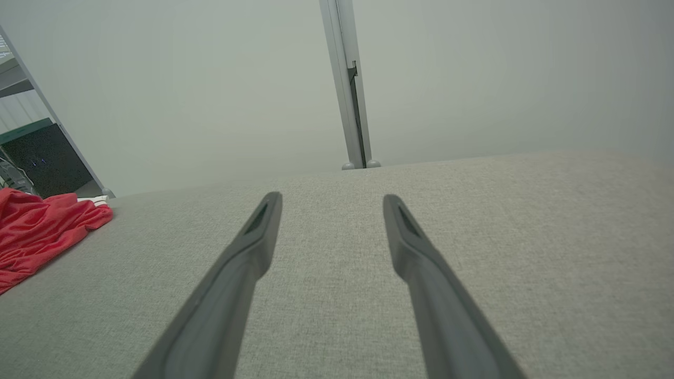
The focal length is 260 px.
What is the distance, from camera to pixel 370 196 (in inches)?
13.34

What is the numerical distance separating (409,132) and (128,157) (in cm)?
92.3

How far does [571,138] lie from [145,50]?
108.8 cm

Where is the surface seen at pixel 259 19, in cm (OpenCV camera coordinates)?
(-17.2, -38.3, 58.0)

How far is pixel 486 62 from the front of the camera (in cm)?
54.2

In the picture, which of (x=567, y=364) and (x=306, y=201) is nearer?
(x=567, y=364)

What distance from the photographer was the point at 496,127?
1.986 ft

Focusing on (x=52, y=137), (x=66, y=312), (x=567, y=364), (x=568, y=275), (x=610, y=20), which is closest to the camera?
(x=567, y=364)

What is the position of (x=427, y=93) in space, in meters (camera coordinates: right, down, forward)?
(0.215, -0.218, 0.598)

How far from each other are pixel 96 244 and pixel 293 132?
48.0cm

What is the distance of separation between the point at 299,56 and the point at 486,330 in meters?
0.658

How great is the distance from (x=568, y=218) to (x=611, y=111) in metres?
0.522

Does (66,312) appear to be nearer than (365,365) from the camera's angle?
No

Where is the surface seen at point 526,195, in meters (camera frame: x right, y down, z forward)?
(0.214, 0.010, 0.283)

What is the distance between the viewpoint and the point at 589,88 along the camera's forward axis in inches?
20.65

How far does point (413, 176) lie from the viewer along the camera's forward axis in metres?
0.371

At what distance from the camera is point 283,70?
63.0 cm

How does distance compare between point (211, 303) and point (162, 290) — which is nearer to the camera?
point (211, 303)

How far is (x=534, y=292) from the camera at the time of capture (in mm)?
186

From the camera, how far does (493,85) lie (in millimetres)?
562

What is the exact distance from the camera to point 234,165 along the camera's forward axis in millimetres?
804

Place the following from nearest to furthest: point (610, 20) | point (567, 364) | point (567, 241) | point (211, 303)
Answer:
point (211, 303) < point (567, 364) < point (567, 241) < point (610, 20)

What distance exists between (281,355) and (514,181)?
0.317 meters
